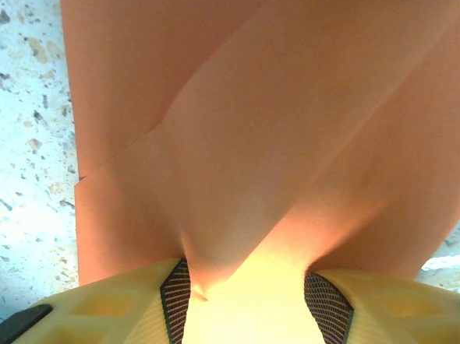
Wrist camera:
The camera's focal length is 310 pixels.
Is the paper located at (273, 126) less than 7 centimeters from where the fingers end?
yep

